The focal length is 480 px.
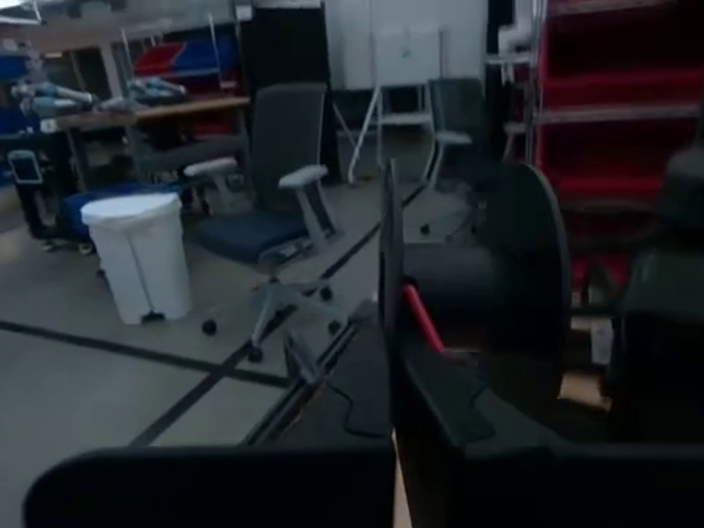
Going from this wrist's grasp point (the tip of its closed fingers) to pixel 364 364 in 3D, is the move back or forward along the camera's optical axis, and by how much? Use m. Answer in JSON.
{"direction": "back", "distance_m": 0.026}

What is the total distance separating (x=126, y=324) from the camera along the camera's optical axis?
2397 millimetres

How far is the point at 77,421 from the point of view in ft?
5.622

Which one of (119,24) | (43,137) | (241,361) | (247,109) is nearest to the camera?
(241,361)

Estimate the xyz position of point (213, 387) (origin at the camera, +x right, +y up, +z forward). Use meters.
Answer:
(-0.537, -0.481, 1.834)

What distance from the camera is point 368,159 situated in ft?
16.370

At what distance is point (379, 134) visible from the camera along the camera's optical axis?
495.5 centimetres

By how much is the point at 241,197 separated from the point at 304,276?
0.639m

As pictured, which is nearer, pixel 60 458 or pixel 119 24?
pixel 60 458

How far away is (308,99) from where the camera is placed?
1.981 m

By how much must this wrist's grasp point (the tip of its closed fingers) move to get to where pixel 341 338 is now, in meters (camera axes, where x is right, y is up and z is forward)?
(-0.024, -0.073, 0.487)

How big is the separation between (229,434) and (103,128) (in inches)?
107.09

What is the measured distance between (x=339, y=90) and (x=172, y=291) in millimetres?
3172

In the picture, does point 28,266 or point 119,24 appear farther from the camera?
point 119,24

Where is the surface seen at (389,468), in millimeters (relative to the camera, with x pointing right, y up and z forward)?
(3, -15, 35)

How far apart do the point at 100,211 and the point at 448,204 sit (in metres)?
2.446

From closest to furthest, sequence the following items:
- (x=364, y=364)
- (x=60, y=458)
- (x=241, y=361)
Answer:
(x=364, y=364) → (x=60, y=458) → (x=241, y=361)

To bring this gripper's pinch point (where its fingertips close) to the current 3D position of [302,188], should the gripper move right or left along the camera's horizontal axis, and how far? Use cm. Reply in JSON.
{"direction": "left", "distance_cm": 20.3}

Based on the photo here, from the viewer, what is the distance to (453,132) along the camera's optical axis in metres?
2.925

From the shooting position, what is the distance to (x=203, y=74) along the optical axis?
14.890 ft

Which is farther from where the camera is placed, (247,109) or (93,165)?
(247,109)

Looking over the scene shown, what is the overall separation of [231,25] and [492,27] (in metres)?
2.410

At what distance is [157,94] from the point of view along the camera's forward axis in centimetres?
349.9

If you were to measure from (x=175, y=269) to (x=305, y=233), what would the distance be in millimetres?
787

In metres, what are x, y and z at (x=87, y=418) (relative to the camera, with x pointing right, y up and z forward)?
(-0.968, -0.566, 1.718)

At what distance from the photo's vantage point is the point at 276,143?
6.841 feet

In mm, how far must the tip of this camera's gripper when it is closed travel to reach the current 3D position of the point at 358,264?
2805
